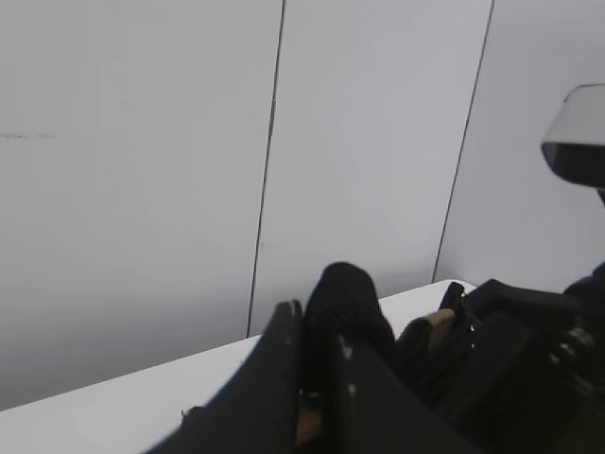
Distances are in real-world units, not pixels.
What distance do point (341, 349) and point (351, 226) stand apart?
0.637 metres

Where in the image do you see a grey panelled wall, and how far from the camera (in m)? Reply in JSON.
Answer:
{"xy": [143, 142], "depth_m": 0.502}

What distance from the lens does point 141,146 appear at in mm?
502

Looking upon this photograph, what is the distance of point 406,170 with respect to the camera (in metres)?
0.757

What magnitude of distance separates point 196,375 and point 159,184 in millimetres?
215

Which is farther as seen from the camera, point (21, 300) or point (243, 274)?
point (243, 274)

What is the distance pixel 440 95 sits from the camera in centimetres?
74.7

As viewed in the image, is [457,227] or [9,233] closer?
[9,233]

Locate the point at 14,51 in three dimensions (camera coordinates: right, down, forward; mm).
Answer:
(-257, -144, 414)

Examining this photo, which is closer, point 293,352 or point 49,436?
point 293,352

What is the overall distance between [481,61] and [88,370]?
2.426 feet

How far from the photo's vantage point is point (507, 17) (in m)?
0.745

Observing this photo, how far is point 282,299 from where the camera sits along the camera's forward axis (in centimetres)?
69.0

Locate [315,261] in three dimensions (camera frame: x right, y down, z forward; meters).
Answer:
(0.015, 0.072, 0.703)

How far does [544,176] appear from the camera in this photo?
73.1cm

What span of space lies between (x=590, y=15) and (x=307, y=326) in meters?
0.757

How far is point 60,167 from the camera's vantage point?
46.4cm

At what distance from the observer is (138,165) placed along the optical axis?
50.7 cm
